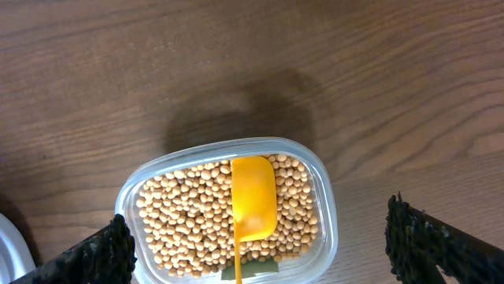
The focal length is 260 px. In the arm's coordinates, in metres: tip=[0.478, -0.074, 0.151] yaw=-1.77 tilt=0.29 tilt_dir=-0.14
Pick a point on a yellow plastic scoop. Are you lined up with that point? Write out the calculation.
Yellow plastic scoop: at (253, 177)
Spot straight below the gripper: (252, 171)
Offset right in the picture ≈ 0.001 m
Offset up in the picture ≈ -0.005 m
Picture right, in the arm's axes = (cos(yaw), sin(yaw)) = (cos(-1.77), sin(-1.77)) = (-0.198, -0.980)
Picture up, in the arm's axes = (-sin(yaw), cos(yaw)) = (0.980, -0.198)
Move = offset right × picture right + offset up × picture up = 0.001 × (-0.198, -0.980) + (-0.005) × (0.980, -0.198) = (-0.005, 0.000) m
Target = tip + move = (0.478, -0.074) + (-0.005, 0.000) = (0.473, -0.074) m
Length of the move = √((-0.005)² + 0.000²) = 0.005 m
Lined up (within 0.02 m)? 0.005 < 0.02, so yes
